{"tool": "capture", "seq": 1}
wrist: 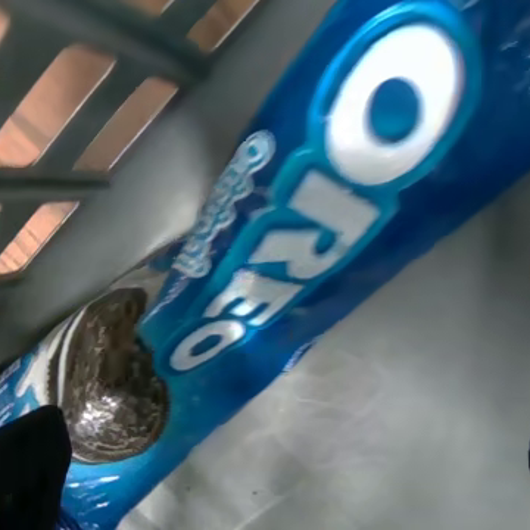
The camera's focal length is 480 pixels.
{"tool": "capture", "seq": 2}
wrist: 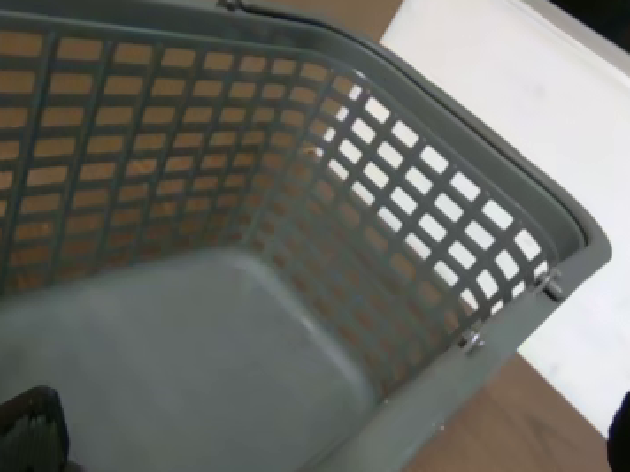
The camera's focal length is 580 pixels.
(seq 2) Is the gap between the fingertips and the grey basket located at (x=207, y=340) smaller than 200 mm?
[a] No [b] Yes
[a] No

